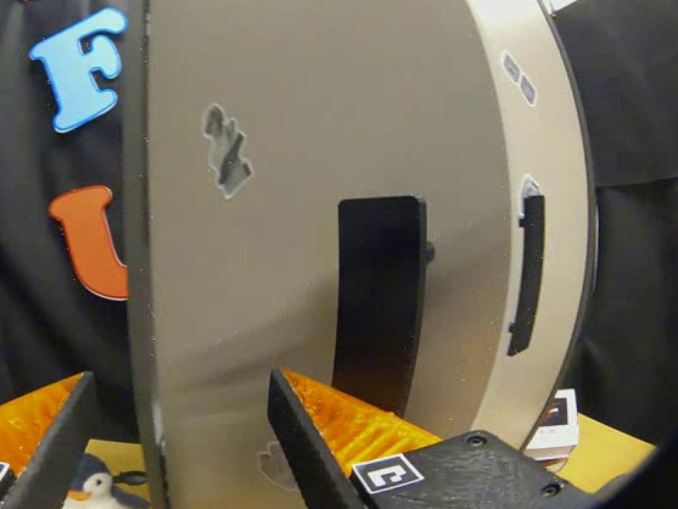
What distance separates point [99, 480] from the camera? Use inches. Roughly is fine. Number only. 16
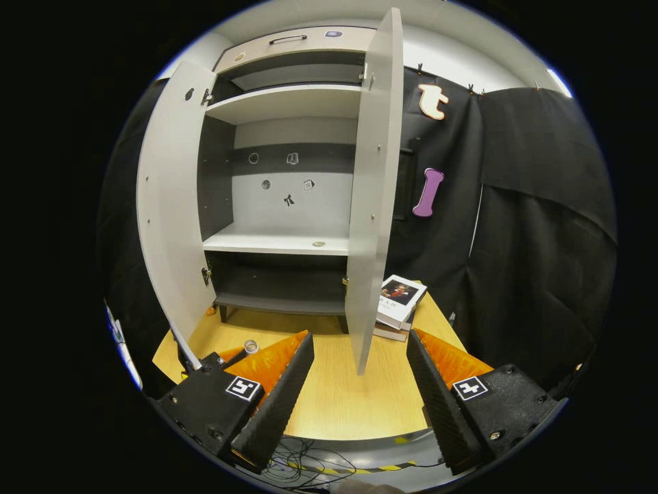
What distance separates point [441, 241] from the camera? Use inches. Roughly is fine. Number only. 42
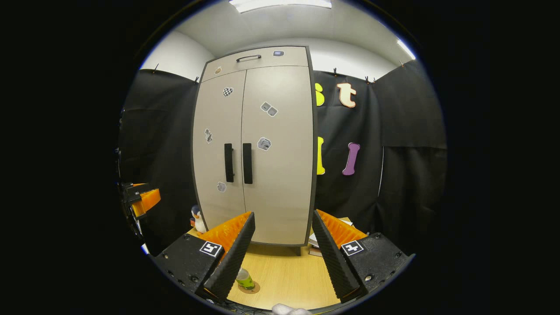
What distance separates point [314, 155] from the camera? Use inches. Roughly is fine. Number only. 17
